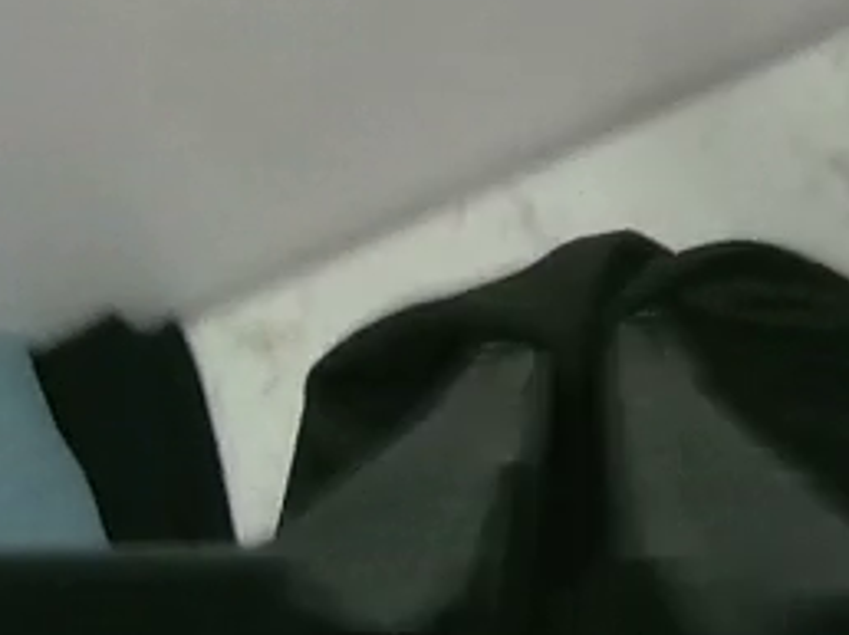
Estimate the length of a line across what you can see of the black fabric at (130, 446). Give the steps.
Physical size ~ 6.7 cm
Endpoints: (79, 467), (208, 415)
Size in the image = sqrt((208 - 79)**2 + (467 - 415)**2) = 139 px
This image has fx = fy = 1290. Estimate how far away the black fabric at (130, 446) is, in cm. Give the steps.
Distance from the camera = focal length * physical size / size in the image = 1290 * 6.7 / 139 = 62.2 cm
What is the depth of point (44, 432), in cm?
63.1
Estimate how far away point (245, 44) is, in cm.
59.0
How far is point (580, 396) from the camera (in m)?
0.122
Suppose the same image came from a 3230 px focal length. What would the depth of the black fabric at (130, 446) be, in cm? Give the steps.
Distance from the camera = focal length * physical size / size in the image = 3230 * 6.7 / 139 = 155.7 cm
